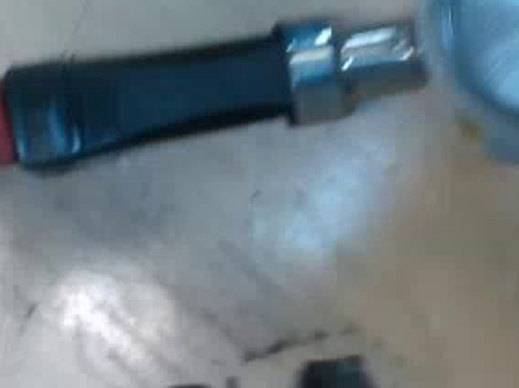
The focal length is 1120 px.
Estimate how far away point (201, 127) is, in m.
0.274
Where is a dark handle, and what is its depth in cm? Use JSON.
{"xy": [74, 109], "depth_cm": 27.2}
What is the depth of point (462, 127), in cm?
28.5
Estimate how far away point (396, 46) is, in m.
0.268
